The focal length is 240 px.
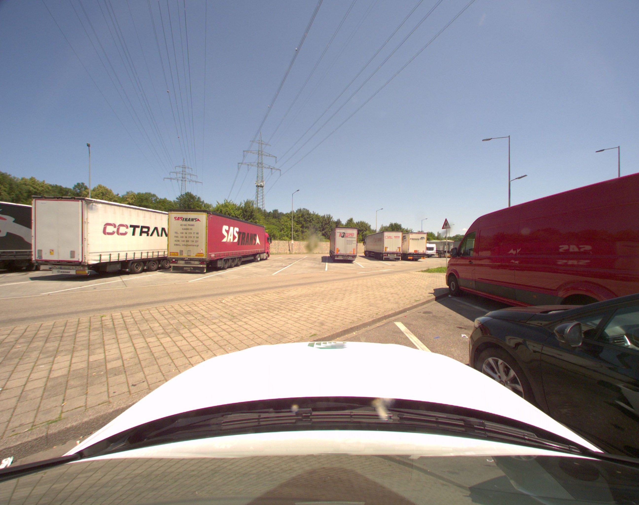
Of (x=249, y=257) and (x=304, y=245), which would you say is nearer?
(x=249, y=257)

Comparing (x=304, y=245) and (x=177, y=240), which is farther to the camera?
(x=304, y=245)

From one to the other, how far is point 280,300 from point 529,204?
6.17 m

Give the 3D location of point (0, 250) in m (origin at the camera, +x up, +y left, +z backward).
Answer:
(0.00, 17.62, -13.03)

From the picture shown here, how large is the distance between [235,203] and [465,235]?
45.1 meters

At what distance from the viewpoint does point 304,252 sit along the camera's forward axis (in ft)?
166

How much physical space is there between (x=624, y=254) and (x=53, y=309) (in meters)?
11.7

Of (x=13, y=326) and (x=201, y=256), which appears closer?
(x=13, y=326)

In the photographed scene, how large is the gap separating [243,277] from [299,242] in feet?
120

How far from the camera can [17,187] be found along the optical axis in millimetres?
72587

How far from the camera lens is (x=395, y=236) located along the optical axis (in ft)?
105

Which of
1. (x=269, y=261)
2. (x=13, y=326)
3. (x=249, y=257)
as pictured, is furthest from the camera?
(x=269, y=261)

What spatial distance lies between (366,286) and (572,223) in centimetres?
618

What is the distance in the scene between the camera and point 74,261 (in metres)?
11.5

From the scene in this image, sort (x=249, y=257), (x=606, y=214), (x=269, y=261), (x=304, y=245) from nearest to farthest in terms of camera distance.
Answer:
(x=606, y=214)
(x=249, y=257)
(x=269, y=261)
(x=304, y=245)

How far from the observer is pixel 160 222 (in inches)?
647

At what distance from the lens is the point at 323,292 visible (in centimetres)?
808

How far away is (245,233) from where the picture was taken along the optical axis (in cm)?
2183

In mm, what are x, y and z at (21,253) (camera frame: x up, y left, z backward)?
(-145, 17771, -14027)

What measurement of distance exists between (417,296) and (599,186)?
15.7 feet

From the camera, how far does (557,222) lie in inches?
165

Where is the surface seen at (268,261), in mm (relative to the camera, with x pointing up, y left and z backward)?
(-1188, 6207, -26566)

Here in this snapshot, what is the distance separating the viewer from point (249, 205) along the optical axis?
45.9 metres
